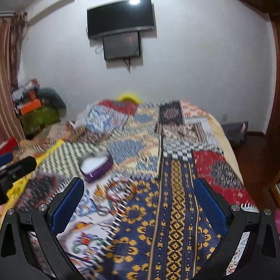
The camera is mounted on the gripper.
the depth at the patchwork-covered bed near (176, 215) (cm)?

18.8 centimetres

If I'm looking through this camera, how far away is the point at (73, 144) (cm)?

51.1 centimetres

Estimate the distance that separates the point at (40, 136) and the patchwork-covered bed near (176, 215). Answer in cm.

129.8 centimetres

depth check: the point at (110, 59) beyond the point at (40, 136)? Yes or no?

yes

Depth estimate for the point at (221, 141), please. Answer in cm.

51.3 centimetres

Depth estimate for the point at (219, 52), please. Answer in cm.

106.0 centimetres

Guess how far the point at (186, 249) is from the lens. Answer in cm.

13.7 centimetres

